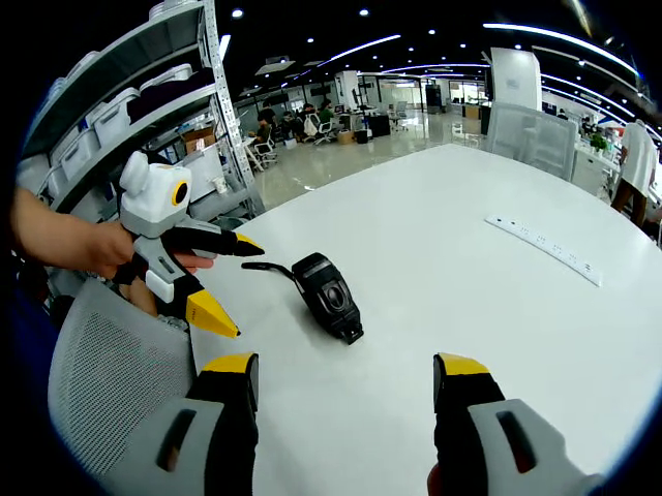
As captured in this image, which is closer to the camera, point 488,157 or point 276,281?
point 276,281

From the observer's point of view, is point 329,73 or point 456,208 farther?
point 329,73

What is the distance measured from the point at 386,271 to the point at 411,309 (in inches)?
3.09

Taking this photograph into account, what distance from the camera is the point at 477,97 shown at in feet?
12.549

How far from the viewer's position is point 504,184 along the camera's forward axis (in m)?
0.489

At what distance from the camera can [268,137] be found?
3.824m

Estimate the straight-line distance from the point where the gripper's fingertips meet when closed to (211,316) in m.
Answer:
0.097

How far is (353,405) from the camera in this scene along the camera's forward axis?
0.186 m

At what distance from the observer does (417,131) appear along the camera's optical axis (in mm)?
4325

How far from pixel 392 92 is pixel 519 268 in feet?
21.013

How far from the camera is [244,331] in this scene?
28.4 cm

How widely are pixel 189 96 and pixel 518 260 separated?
1168mm

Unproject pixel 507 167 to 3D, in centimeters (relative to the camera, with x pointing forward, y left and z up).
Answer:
(58.9, -61.9, 31.6)

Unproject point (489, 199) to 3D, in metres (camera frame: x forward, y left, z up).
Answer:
(0.434, -0.367, 0.131)

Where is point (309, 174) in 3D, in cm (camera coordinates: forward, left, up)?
(318.6, 45.3, 121.6)

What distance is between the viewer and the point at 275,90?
4.770 m

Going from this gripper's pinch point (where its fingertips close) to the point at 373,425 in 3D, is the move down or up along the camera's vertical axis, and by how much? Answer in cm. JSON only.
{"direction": "down", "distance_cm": 10.7}

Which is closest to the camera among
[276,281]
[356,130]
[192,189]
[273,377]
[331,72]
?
[273,377]

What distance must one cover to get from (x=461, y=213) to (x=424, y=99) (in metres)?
6.389

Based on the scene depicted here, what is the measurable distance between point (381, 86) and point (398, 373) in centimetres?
651.7

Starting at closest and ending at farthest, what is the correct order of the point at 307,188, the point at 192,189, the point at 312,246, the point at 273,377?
the point at 273,377 < the point at 312,246 < the point at 192,189 < the point at 307,188

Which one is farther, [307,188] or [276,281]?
[307,188]

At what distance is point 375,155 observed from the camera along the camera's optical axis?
3291 mm

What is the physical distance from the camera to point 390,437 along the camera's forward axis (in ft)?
0.497

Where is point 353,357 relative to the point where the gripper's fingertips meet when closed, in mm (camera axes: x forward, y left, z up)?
(106, -12, -57)

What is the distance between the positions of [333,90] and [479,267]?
668.1cm

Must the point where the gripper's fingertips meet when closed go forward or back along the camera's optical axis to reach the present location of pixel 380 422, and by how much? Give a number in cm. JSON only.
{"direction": "forward", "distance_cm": 4.1}
